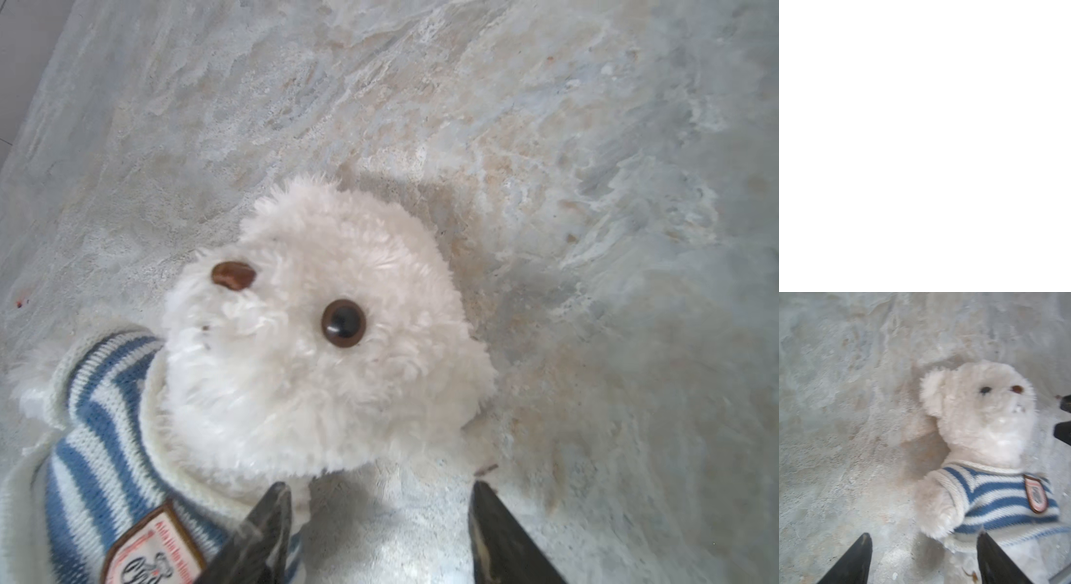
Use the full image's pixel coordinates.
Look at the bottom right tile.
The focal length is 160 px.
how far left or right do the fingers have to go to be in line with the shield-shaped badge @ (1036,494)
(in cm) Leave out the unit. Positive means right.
13
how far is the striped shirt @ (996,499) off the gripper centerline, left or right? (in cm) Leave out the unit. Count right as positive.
8
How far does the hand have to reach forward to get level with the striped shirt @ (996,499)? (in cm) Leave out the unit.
6
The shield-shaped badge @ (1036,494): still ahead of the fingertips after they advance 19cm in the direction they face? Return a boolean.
False
